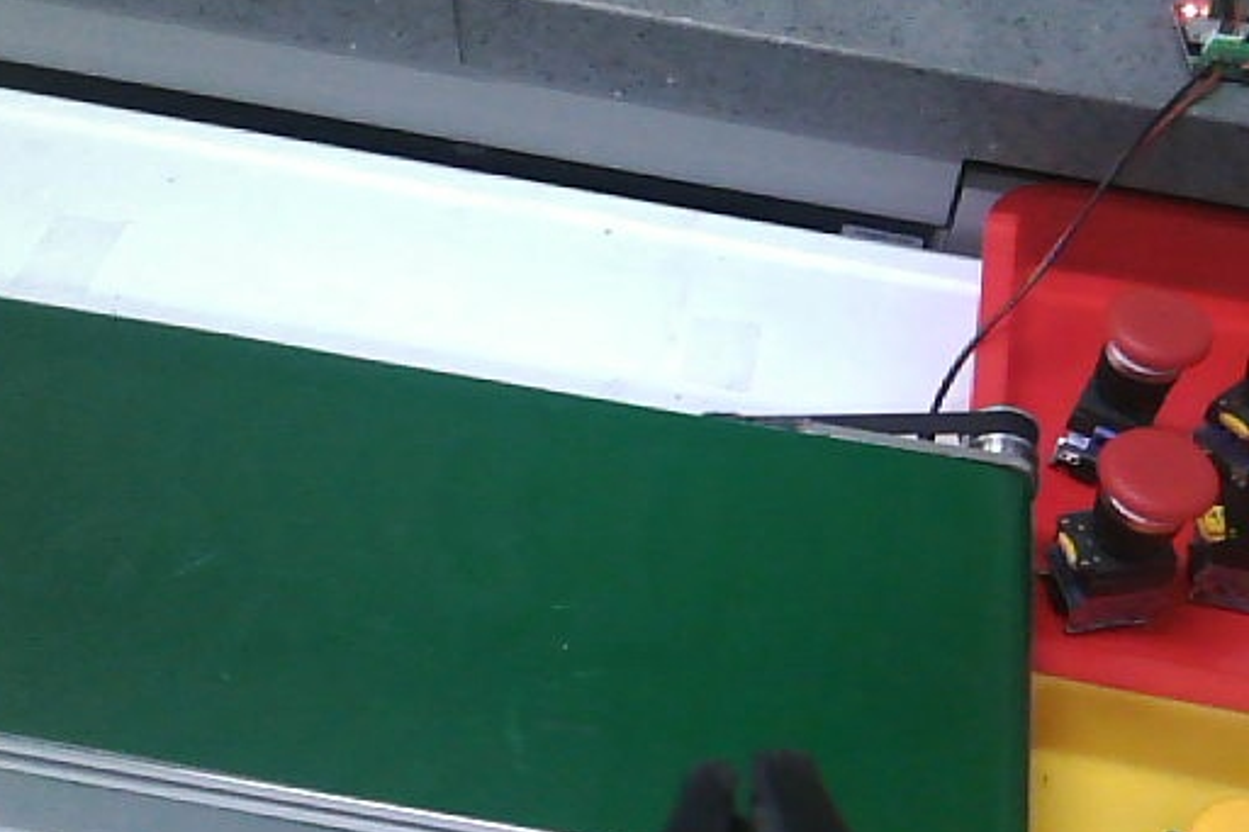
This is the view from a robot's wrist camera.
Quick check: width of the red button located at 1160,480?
My estimate is 0.036 m.
